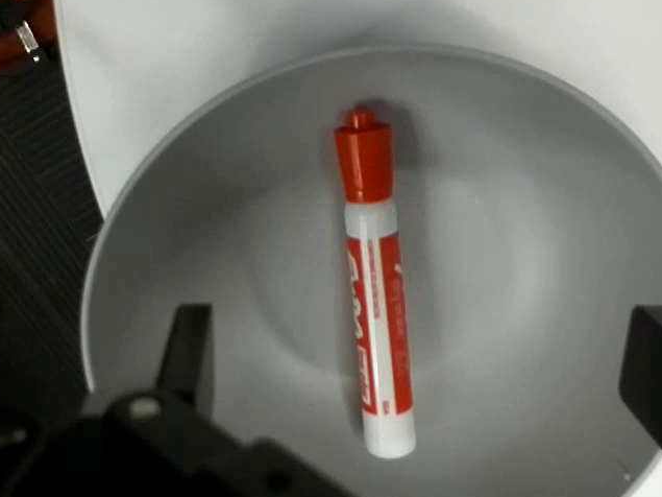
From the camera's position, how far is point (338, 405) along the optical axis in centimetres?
29.3

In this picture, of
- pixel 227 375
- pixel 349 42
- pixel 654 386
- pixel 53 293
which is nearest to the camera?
pixel 654 386

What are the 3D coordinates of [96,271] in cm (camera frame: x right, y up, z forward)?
(-6.1, -0.6, 19.5)

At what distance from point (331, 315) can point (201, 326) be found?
5.58 inches

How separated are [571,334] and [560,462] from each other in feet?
0.142

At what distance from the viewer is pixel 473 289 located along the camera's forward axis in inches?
11.12

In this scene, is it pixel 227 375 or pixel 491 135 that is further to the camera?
pixel 227 375

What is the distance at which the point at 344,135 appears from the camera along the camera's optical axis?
0.765 feet

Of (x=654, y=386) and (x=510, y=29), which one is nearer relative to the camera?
(x=654, y=386)

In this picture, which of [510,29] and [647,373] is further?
[510,29]

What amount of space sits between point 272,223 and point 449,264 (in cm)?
6.6

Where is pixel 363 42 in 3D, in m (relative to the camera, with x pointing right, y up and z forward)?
(0.010, 0.065, 0.244)

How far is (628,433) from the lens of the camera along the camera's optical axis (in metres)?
0.250

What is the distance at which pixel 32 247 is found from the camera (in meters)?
1.036

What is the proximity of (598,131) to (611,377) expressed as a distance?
9.5 cm

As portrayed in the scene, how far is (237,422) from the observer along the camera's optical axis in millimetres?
268

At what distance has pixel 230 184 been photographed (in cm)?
23.4

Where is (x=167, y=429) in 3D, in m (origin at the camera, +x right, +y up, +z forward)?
(-0.024, -0.026, 0.108)

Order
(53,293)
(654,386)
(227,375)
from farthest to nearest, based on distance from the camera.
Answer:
(53,293) → (227,375) → (654,386)

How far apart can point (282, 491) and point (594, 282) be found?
19.6 centimetres

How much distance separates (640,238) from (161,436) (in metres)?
0.172

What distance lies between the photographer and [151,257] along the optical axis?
220 millimetres

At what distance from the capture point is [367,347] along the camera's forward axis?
26.6cm
